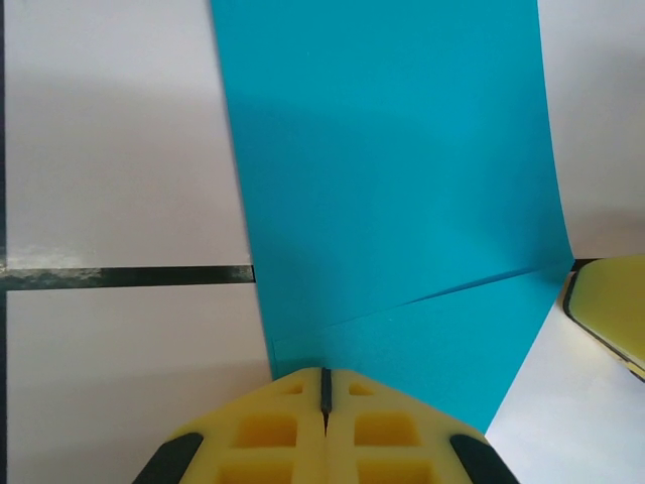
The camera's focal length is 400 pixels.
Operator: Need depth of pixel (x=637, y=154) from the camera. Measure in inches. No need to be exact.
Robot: 5
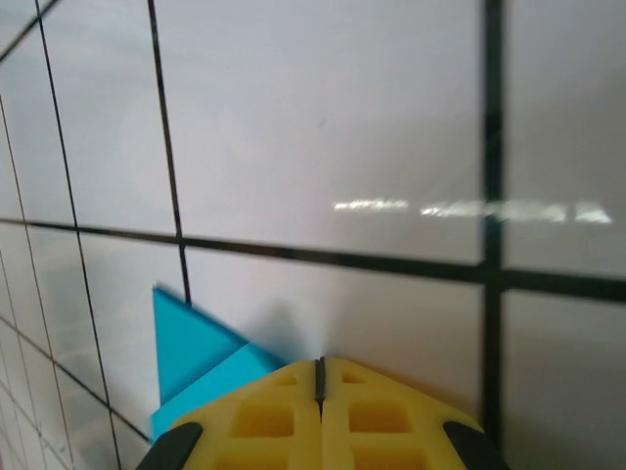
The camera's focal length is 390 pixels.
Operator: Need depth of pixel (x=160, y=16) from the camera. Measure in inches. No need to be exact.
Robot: 5
